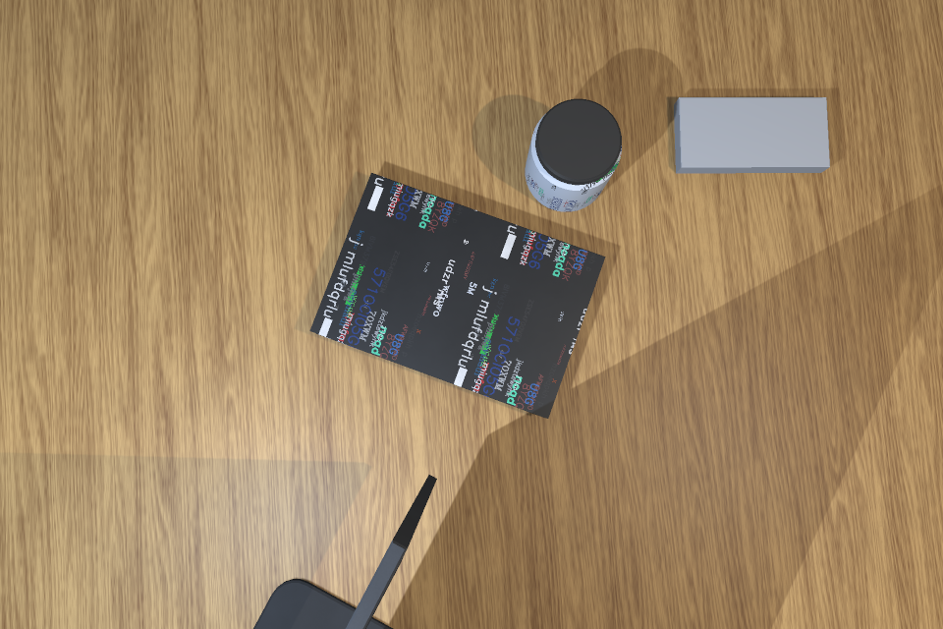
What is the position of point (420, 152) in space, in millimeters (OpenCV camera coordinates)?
(-53, -168, 845)

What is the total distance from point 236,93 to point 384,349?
1.036ft

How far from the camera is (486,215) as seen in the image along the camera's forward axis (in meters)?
0.806

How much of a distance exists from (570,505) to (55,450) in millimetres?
516

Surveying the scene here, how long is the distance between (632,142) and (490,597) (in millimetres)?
482

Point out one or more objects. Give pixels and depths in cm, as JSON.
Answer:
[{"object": "book", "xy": [459, 295], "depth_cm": 79.8}, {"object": "box", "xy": [751, 135], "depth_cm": 82.3}]

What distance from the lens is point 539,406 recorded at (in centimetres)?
78.7

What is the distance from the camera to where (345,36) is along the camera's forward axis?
2.814 feet

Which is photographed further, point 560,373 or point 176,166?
point 176,166

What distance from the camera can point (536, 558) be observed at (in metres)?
0.802

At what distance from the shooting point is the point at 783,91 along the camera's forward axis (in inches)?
33.54

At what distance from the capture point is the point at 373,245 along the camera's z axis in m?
0.803

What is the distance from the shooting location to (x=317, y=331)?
31.26 inches

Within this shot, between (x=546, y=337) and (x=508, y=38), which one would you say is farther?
(x=508, y=38)

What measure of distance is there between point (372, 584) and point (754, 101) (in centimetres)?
65.8

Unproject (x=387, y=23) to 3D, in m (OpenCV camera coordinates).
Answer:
(-0.089, -0.308, 0.859)

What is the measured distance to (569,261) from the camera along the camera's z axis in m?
0.801
